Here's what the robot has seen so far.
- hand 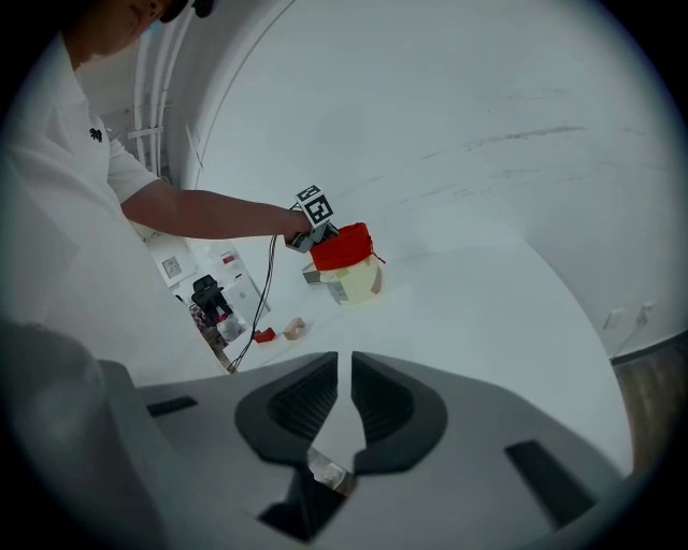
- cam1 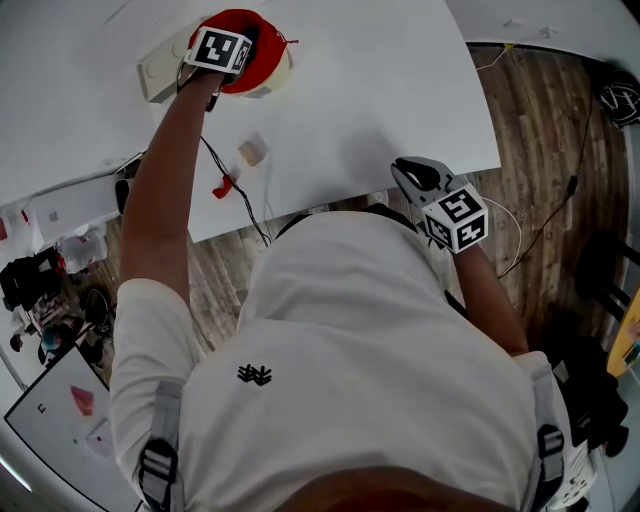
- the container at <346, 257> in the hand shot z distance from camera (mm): 390
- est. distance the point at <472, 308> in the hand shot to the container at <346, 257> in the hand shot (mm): 288
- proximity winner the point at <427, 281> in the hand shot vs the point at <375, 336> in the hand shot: point at <375, 336> in the hand shot
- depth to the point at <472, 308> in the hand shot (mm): 247
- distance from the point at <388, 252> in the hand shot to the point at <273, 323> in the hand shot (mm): 494
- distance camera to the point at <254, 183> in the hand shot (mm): 823
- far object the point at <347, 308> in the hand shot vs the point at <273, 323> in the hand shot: point at <273, 323> in the hand shot
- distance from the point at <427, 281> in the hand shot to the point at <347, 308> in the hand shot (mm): 219
